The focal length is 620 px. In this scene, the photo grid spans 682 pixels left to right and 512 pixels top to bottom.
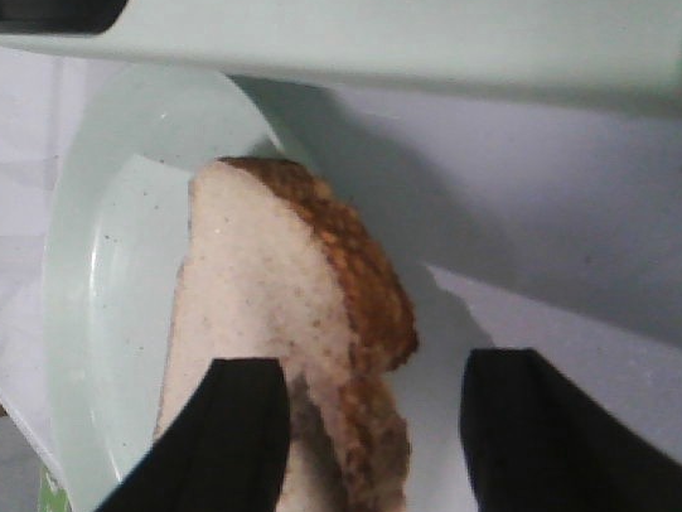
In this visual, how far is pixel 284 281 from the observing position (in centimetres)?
13.0

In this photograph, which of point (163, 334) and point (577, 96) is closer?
point (577, 96)

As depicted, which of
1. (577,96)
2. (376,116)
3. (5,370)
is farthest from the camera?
(5,370)

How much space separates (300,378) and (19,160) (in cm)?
29.2

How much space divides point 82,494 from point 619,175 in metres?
0.237

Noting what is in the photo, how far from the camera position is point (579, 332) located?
4.76 inches

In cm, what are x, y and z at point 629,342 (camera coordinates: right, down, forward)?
(5.3, 1.6, 11.4)

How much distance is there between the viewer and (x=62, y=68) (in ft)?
0.994

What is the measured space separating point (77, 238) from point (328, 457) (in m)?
0.183

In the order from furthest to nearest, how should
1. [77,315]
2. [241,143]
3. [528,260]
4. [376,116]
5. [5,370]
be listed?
1. [5,370]
2. [77,315]
3. [241,143]
4. [376,116]
5. [528,260]

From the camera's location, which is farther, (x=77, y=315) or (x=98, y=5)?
(x=77, y=315)

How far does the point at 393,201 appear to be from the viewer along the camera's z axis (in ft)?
0.494

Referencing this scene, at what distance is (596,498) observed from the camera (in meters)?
0.075

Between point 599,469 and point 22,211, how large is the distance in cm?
34.8

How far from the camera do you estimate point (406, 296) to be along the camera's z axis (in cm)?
12.0

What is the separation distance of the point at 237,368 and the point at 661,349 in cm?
7.5

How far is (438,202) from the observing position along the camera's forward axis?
142 mm

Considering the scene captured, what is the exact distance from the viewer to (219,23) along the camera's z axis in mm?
104

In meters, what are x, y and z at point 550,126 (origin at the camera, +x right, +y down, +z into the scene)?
(0.042, -0.026, 0.123)

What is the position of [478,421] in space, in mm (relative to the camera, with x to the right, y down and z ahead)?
(22, 26, 99)

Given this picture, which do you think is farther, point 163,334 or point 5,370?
point 5,370

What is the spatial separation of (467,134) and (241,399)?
74mm

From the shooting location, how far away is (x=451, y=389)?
0.467 feet
